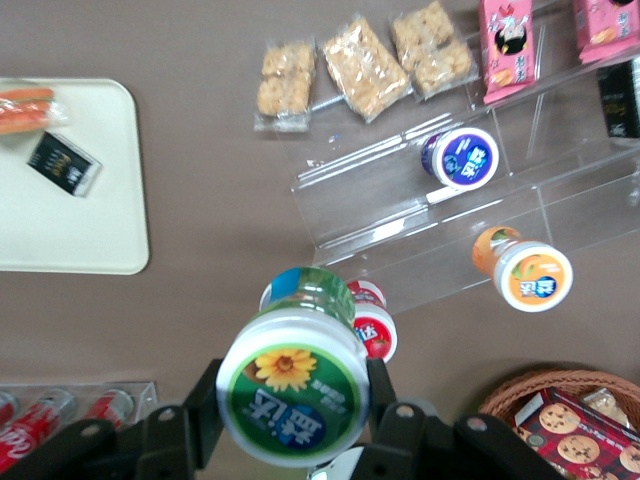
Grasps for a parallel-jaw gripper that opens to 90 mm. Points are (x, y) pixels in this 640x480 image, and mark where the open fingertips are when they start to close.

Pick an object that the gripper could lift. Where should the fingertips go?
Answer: [[54, 127], [103, 172]]

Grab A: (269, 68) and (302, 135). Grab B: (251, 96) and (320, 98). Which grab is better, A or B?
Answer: B

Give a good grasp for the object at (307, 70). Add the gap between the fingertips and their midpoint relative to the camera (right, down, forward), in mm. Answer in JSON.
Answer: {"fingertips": [[254, 83], [321, 90]], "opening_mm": 84, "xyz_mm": [-46, -190, 476]}

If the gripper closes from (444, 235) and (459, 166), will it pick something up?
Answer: No

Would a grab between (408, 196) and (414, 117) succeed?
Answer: No

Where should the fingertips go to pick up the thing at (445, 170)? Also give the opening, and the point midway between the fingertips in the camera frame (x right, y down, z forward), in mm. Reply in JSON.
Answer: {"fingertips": [[450, 197], [463, 117]], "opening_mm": 75, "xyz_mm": [127, -79, 368]}

